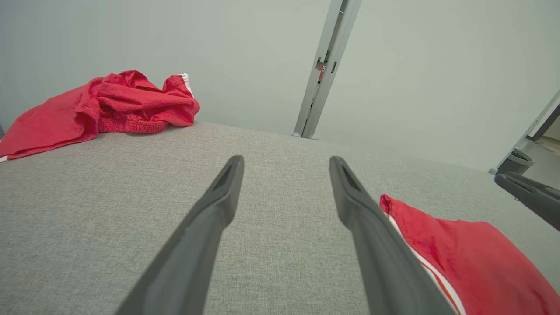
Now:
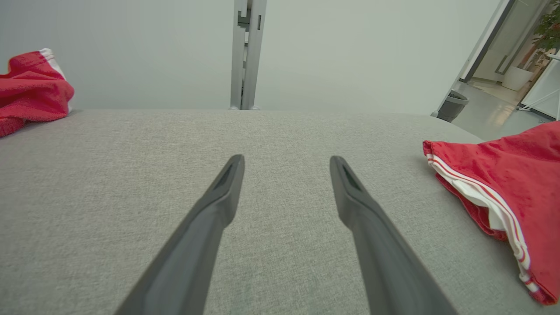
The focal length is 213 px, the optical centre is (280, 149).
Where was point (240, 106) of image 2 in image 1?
[302, 134]
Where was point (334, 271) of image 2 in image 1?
hidden
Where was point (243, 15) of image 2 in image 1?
[322, 60]
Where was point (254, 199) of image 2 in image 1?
[333, 214]
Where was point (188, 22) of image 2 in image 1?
[277, 62]
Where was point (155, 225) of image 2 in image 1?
[267, 216]
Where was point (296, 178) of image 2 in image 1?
hidden
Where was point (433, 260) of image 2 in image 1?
hidden
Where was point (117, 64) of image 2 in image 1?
[215, 86]
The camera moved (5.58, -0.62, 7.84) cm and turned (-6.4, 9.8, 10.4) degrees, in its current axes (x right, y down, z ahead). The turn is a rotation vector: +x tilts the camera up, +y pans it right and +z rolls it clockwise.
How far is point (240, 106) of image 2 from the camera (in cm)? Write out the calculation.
Same point in image 1: (302, 134)
Lens distortion: small
Without the rotation = (302, 134) rotated by (6.4, -9.8, -10.4) degrees = (260, 109)
Disparity in x = 260 − 240 = 20 px
Pixels from centre = 260 − 280 = -20 px
Depth = (focal length × move right − pixels from centre × move ahead) ÷ disparity = (213 × 5.58 − (-20) × 7.84) ÷ 20 = (1188.54 − (-156.8)) ÷ 20 = 1345.34 ÷ 20 = 67.3 cm
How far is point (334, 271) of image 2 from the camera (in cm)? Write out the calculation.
Same point in image 1: hidden, so can't triangulate
Depth ≈ 16.6 cm
